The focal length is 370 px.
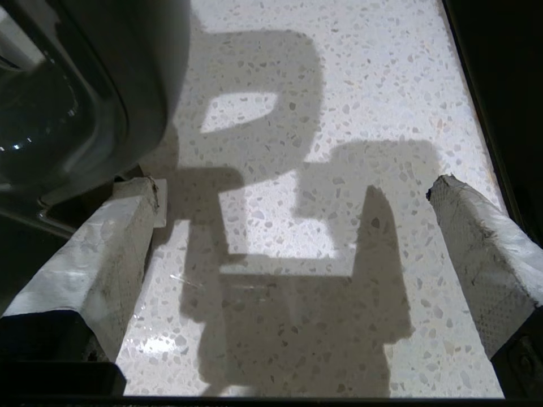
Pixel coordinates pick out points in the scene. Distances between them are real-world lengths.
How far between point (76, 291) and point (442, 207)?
105 mm

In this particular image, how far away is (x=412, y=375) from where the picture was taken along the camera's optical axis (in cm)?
14.4

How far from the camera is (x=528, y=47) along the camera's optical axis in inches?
7.26

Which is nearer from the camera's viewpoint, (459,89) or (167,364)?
(167,364)

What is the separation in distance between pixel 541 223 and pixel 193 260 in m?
0.15

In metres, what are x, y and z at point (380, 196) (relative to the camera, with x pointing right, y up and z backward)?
(0.049, 0.003, -0.168)

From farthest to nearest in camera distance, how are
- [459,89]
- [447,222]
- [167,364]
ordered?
1. [459,89]
2. [167,364]
3. [447,222]

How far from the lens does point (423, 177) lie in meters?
0.17

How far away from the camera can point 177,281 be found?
162 mm

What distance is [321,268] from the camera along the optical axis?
0.525ft

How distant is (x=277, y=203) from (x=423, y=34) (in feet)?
0.39

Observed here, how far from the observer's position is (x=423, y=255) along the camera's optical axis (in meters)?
0.16

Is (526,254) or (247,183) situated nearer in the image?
(526,254)

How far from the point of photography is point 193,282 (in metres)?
0.16

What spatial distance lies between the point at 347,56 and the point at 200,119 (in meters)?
0.08

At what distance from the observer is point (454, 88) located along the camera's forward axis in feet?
0.60

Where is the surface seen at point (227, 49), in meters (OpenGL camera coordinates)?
(-0.024, 0.084, -0.201)

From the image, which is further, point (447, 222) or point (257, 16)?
point (257, 16)

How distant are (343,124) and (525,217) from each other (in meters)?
0.09

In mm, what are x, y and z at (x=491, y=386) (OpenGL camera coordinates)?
(84, -70, -141)

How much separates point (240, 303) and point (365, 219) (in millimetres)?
67

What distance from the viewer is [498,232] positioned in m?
0.09

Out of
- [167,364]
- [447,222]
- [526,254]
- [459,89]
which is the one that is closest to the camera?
[526,254]
